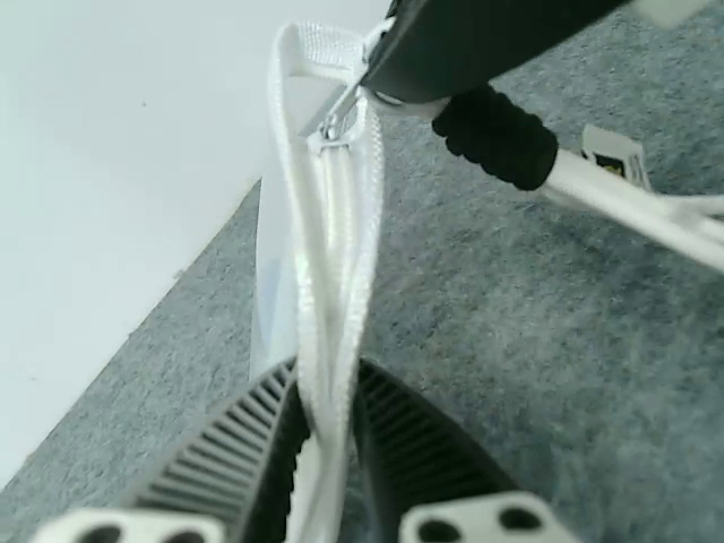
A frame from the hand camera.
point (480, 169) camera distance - 13 in
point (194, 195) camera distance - 21 in
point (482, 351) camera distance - 10 in
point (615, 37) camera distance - 14 in
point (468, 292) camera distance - 11 in
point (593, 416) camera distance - 8 in
